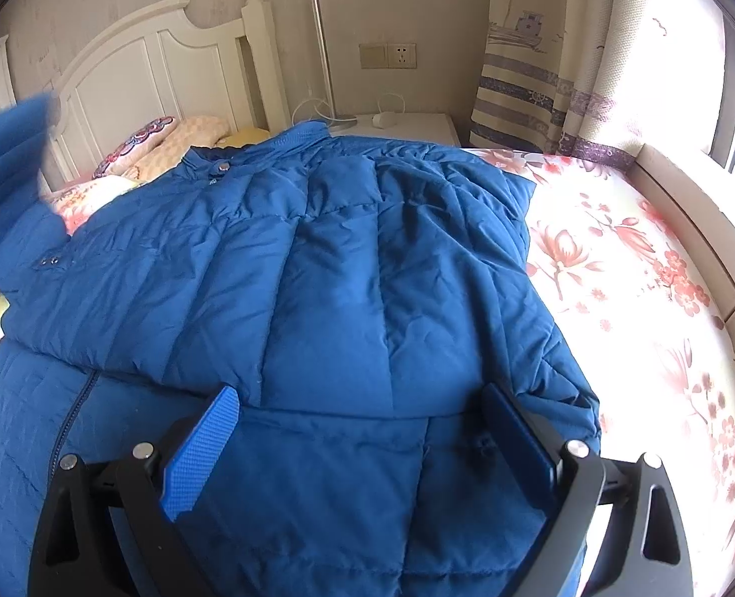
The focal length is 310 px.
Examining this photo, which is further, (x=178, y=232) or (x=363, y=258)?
(x=178, y=232)

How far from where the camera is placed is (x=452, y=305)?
0.128 meters

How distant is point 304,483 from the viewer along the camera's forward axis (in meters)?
0.094

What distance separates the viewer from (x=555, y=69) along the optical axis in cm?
40.1

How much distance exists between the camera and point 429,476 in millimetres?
94

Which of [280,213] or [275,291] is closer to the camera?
[275,291]

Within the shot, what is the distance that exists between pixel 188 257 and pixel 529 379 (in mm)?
190

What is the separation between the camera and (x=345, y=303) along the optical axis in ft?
0.438

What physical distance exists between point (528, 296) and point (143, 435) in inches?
7.32

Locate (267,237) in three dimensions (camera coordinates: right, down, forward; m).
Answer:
(-0.057, -0.035, 0.170)

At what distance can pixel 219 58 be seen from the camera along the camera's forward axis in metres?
0.707

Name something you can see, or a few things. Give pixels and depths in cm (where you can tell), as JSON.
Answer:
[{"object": "blue padded jacket", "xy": [341, 282], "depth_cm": 14.0}, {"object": "headboard", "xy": [151, 77], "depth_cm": 72.4}, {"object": "bed", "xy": [662, 292]}]

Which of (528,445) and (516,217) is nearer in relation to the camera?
(528,445)

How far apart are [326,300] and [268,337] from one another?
30 mm

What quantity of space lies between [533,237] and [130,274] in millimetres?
284

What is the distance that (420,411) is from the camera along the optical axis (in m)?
0.106

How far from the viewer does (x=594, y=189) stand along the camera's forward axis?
24.6 centimetres

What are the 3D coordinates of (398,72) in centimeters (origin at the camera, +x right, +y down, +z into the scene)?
(9.9, -69.2, 76.2)
